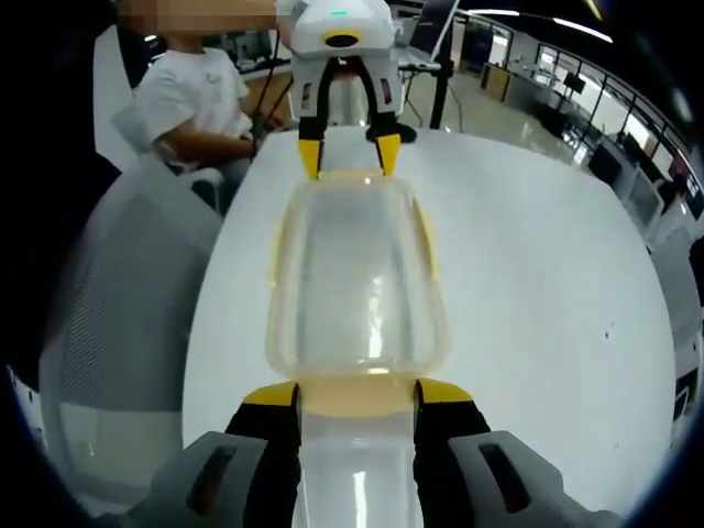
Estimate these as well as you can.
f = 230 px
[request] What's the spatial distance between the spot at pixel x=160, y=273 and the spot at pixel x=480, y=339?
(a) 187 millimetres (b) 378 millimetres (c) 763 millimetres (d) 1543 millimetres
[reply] b
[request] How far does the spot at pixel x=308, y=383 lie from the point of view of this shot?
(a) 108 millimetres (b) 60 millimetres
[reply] a
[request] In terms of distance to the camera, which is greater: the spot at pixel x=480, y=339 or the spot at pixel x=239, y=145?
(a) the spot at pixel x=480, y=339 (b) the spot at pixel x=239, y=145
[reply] b
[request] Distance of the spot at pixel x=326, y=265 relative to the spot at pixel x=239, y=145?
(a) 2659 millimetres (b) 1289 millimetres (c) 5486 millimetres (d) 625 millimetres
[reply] d
